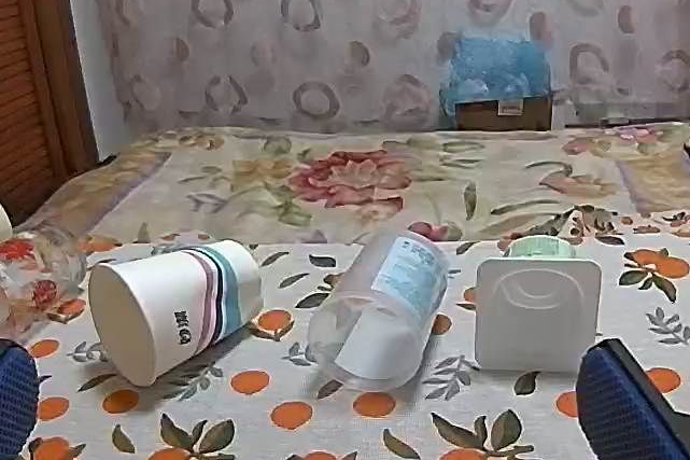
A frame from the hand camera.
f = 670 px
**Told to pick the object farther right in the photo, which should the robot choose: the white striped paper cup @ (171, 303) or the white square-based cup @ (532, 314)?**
the white square-based cup

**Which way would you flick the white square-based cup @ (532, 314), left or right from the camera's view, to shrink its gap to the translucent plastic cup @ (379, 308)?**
left

